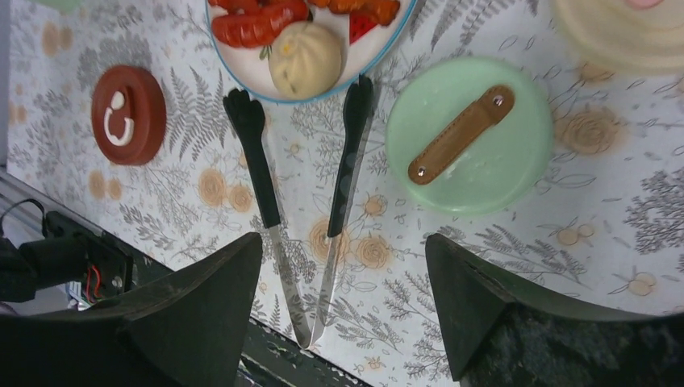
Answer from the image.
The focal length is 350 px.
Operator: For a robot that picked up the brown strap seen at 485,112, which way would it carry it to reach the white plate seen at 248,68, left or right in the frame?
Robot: left
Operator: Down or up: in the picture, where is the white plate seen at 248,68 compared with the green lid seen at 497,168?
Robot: up
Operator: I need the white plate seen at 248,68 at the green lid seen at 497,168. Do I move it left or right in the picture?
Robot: right
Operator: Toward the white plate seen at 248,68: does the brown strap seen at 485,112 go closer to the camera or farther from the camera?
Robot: farther
